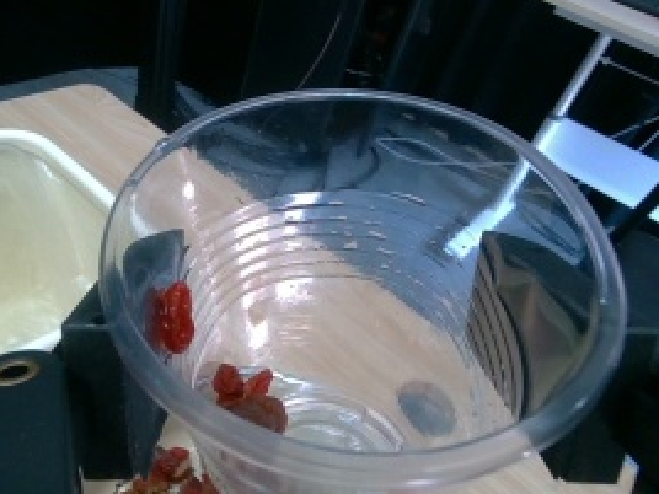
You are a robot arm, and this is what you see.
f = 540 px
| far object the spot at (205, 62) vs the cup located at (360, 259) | spot at (205, 62) |
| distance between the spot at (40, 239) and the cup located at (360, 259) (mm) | 276 |
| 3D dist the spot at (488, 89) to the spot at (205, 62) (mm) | 1050 |
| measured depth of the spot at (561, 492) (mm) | 409 |
